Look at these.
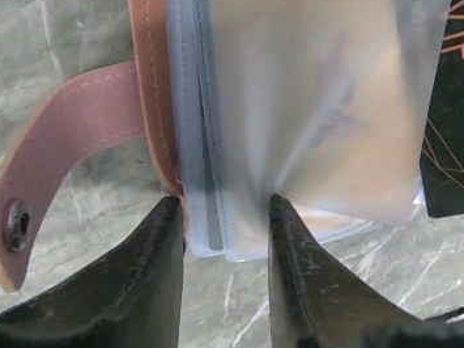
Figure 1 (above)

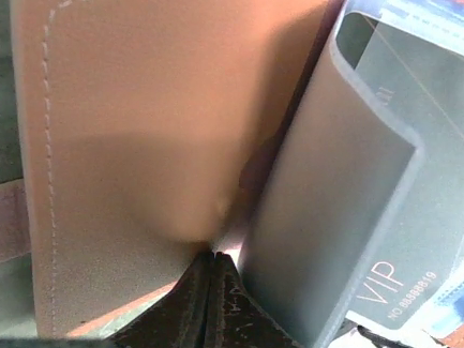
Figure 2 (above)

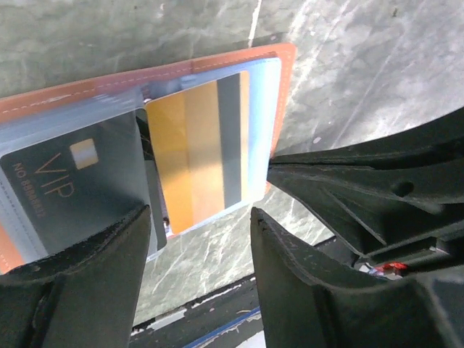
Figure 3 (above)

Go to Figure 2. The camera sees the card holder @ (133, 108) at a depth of 79 mm.
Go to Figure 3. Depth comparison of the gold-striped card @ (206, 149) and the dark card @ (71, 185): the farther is the gold-striped card.
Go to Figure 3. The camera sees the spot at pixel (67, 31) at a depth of 104 mm.
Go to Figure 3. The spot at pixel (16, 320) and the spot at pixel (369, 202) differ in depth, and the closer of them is the spot at pixel (16, 320).
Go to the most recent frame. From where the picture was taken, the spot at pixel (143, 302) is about 213 mm away.
